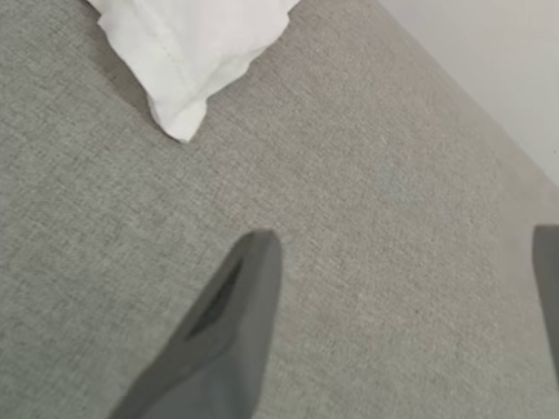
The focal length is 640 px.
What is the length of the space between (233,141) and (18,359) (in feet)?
0.325

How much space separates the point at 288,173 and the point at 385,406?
0.294 feet

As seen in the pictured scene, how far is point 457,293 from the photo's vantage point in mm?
273

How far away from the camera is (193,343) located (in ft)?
0.275

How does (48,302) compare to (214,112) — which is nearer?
(48,302)

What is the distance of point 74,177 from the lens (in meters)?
0.192

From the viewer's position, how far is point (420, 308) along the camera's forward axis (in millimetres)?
253

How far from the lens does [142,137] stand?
0.211 meters

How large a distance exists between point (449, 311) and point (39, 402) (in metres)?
0.160

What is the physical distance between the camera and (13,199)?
0.588 feet

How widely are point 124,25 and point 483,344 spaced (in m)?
0.189

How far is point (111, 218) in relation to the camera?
192 millimetres

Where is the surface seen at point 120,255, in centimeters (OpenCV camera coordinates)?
(-4.3, 1.2, 18.9)

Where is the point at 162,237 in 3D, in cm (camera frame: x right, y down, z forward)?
(-3.3, 0.8, 19.9)

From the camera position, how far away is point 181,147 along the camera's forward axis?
0.714ft

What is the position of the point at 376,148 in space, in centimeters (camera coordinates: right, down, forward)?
(4.3, -2.7, 28.4)

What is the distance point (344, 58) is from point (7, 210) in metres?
0.178

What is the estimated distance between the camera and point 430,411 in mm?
232

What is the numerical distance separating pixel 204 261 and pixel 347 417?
68 mm
